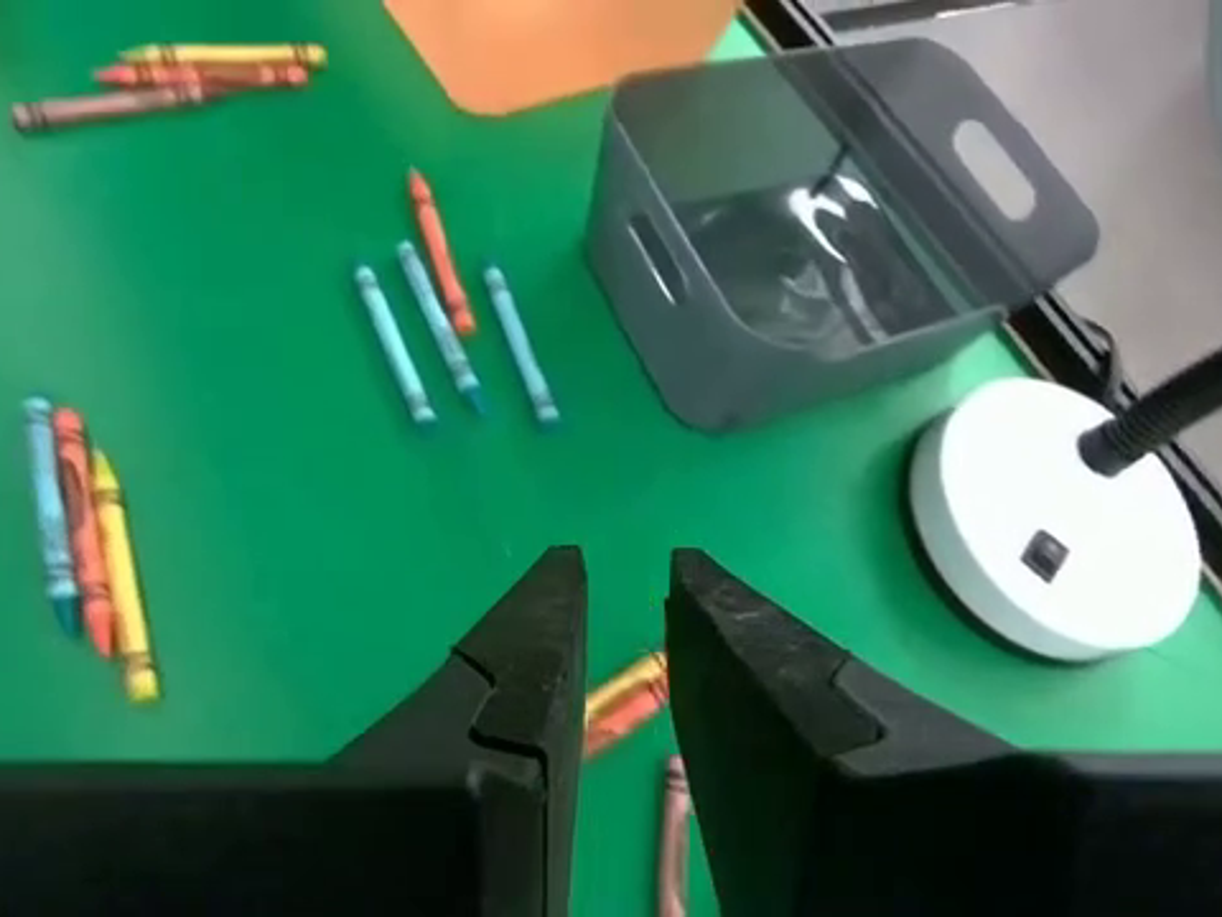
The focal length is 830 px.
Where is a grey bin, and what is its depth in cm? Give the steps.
Location: (813, 255)
Opposite edges: (599, 279), (1034, 145)
Size in the image = sqrt((1034 - 599)^2 + (279 - 145)^2) = 455 px
Real size: about 21.4 cm
Depth = focal length * real size / size in the image = 830 * 21.4 / 455 = 39.0 cm
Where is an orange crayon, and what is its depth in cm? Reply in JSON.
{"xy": [67, 421], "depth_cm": 29.9}
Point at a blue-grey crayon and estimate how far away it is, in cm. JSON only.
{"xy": [372, 294], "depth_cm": 35.1}
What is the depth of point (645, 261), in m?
0.34
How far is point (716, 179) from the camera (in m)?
0.41
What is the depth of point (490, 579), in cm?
31.4
